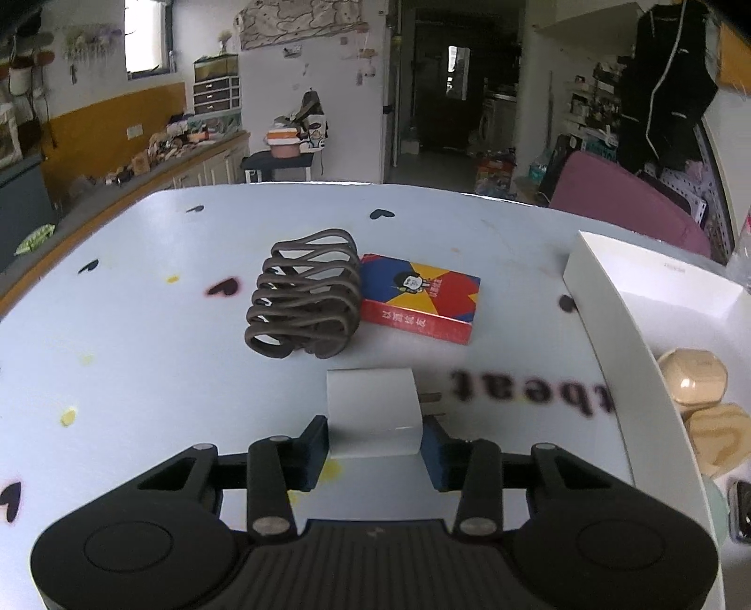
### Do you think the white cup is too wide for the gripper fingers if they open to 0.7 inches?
Yep.

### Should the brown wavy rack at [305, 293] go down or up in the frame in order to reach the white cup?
down

